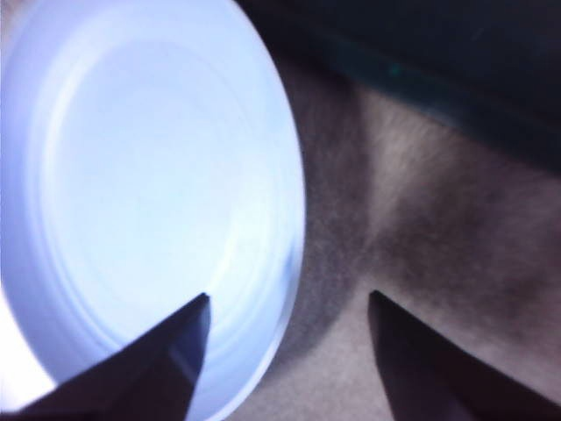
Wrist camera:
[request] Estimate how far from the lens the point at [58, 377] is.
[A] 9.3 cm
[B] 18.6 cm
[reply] [B] 18.6 cm
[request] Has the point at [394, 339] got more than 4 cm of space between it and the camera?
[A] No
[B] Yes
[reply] [B] Yes
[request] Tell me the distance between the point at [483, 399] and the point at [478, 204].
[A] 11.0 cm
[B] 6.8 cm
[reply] [B] 6.8 cm
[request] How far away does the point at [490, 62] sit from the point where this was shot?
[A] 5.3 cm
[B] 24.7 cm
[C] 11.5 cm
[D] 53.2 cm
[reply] [C] 11.5 cm
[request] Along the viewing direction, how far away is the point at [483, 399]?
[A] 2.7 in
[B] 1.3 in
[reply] [A] 2.7 in
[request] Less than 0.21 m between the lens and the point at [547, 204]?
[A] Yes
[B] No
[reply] [A] Yes
